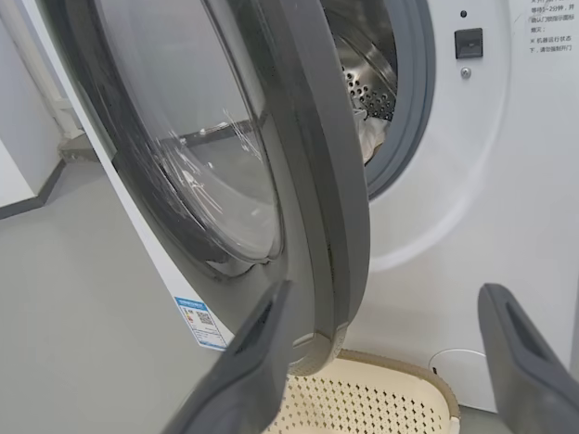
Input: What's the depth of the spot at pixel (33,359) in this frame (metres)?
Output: That's 0.910 metres.
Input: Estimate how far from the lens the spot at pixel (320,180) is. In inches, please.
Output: I'd estimate 7.4 inches.
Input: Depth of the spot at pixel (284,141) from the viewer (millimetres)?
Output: Somewhere near 181 millimetres.
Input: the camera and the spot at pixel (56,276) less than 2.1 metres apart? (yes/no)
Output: yes
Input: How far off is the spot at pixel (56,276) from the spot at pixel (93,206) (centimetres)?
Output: 42.0 centimetres or so.
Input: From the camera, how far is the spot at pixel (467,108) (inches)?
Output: That's 14.1 inches.
